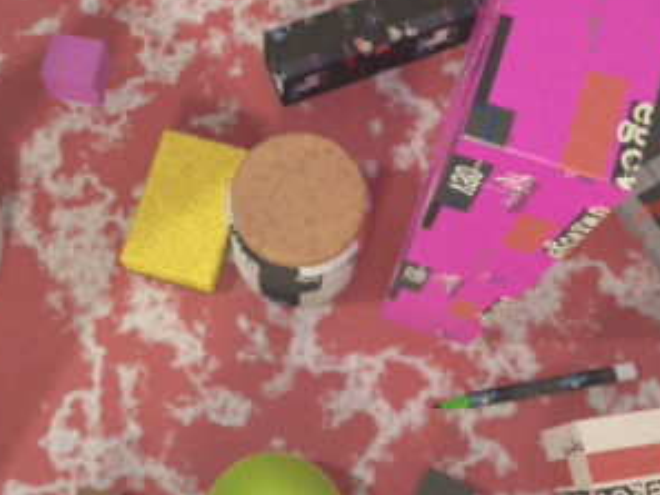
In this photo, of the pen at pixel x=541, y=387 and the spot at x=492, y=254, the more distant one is the pen at pixel x=541, y=387.
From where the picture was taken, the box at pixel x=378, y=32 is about 60cm away.
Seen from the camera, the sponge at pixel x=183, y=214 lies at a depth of 58cm.
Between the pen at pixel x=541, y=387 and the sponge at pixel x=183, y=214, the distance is 24cm.
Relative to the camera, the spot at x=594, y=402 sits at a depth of 59cm.
